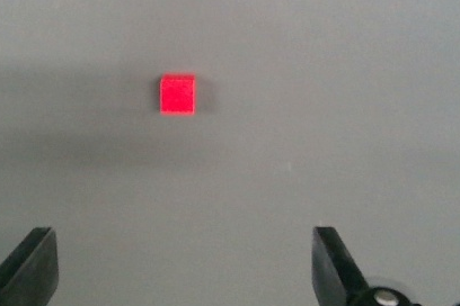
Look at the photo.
Give the along-axis distance from the fingertip plane to the red cube. Answer in inches.

12.3 in

Along the hand's up/down axis, how far is the red cube from the gripper's pointing line (inches)?

1.1 in up

